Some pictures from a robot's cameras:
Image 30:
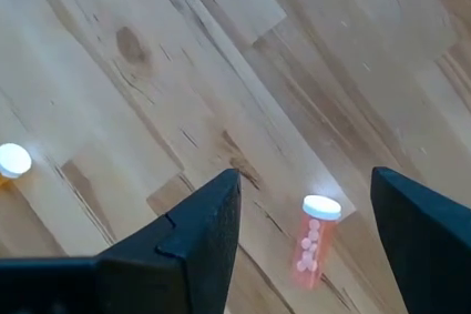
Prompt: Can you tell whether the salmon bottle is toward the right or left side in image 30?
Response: right

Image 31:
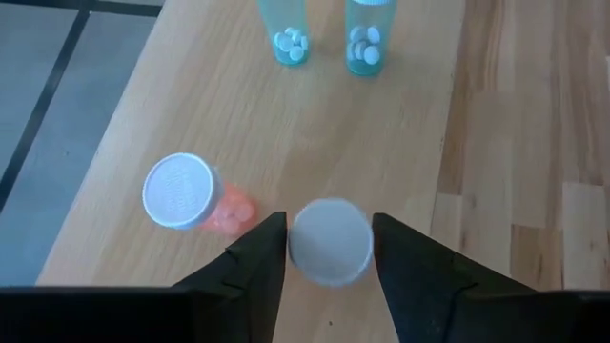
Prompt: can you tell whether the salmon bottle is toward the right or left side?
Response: left

